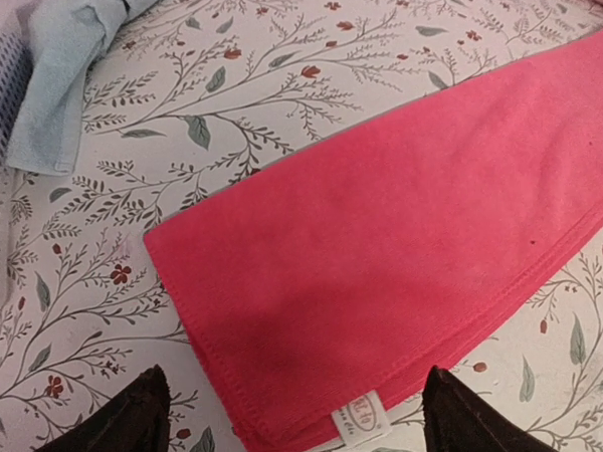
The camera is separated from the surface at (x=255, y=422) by 15 cm.
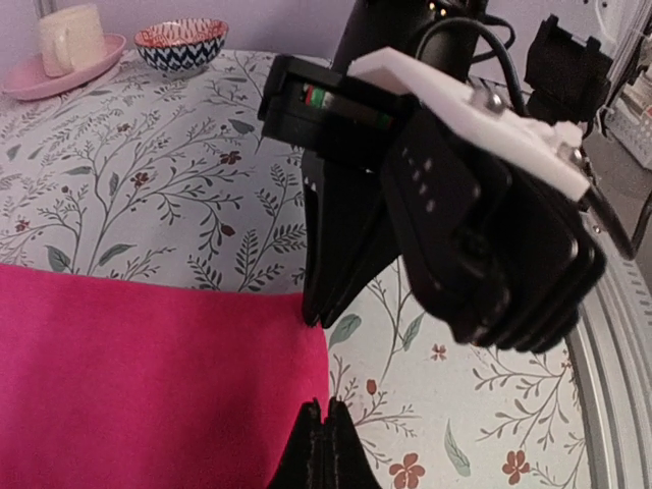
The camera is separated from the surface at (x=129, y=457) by 11 cm.
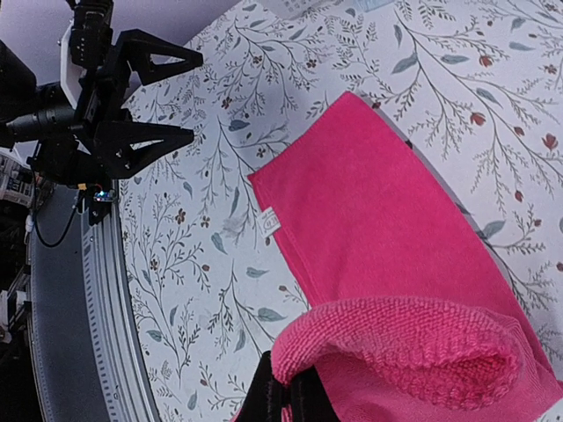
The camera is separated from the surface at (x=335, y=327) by 9 cm.
